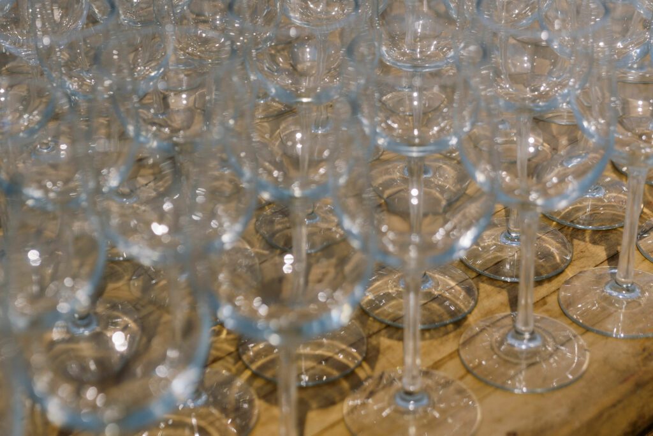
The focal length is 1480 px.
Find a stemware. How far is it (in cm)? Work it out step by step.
Location: (414, 246)
Opposite edges: (409, 431), (417, 73)
Apparent span = sqrt((417 - 409)^2 + (431 - 73)^2) = 358 px
True span ≈ 19.0 cm
Distance from the camera = focal length * true span / apparent span = 1480 * 19.0 / 358 = 78.5 cm
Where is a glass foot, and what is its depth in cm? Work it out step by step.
Location: (523, 355)
Opposite edges: (458, 348), (588, 360)
Apparent span = sqrt((588 - 458)^2 + (360 - 348)^2) = 131 px
True span ≈ 7.3 cm
Distance from the camera = focal length * true span / apparent span = 1480 * 7.3 / 131 = 82.5 cm
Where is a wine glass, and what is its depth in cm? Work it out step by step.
Location: (437, 178)
Opposite edges: (416, 65), (424, 327)
Apparent span = sqrt((424 - 416)^2 + (327 - 65)^2) = 262 px
True span ≈ 14.5 cm
Distance from the camera = focal length * true span / apparent span = 1480 * 14.5 / 262 = 81.9 cm
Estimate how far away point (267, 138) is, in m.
0.838
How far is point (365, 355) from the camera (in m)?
0.831
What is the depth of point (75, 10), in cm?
100.1
